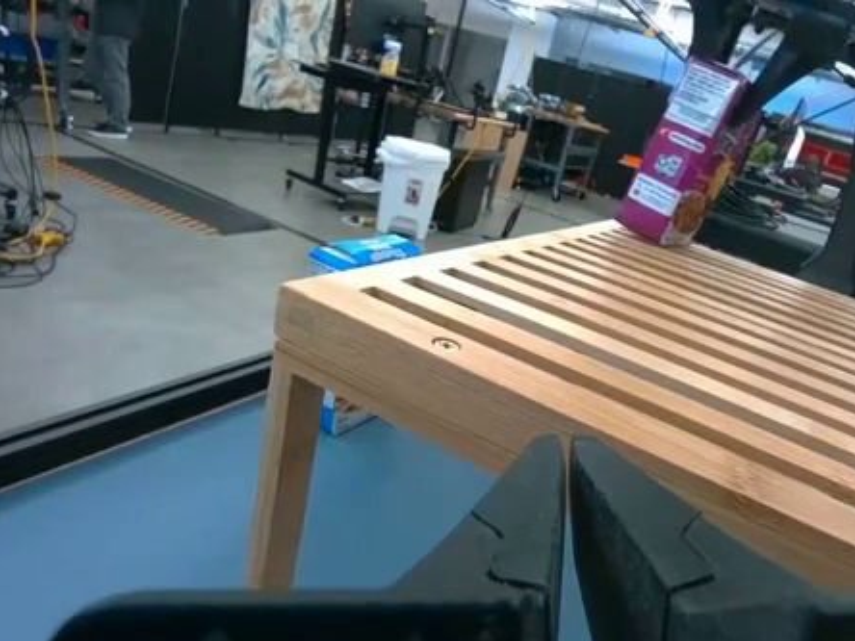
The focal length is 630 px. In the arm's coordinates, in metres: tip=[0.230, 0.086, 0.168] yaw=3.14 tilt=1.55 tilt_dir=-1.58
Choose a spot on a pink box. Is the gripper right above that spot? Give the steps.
Pink box: at (694, 151)
Going straight down, the gripper lands at: (546, 522)
Offset right in the image ≈ 0.092 m
Offset up in the image ≈ 0.318 m
Image right, in the arm's axes = (cos(yaw), sin(yaw)) = (cos(3.14), sin(3.14)) = (-1.000, 0.002)
Image up, in the arm's axes = (-sin(yaw), cos(yaw)) = (-0.002, -1.000)
Move = offset right × image right + offset up × image up = 0.092 × (-1.000, 0.002) + 0.318 × (-0.002, -1.000) = (-0.093, -0.318) m
Goal = tip + move = (0.230, 0.086) + (-0.093, -0.318) = (0.137, -0.232) m
Length of the move = √((-0.093)² + (-0.318)²) = 0.331 m
Lined up (within 0.02 m)? 0.331 ≥ 0.02, so no
